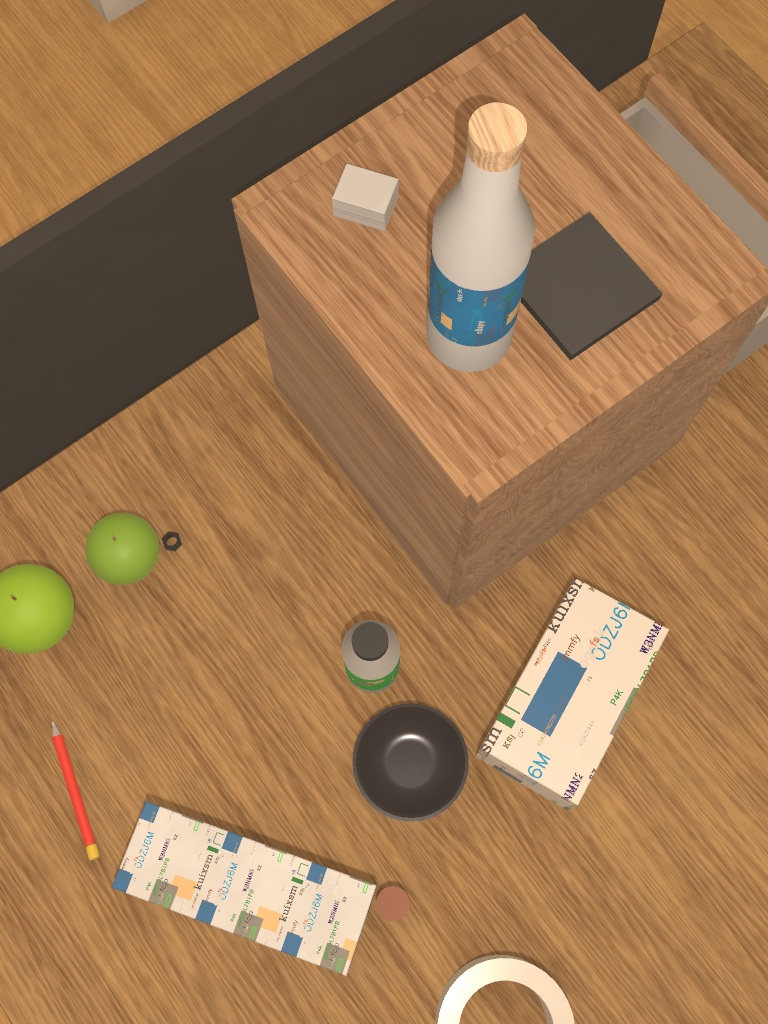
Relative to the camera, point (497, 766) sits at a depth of 1008 millimeters.
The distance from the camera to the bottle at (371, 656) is 939 millimeters.
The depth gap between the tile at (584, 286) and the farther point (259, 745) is 224 millimeters.
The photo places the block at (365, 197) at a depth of 816 millimeters.
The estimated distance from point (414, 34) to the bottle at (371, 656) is 567 millimeters.
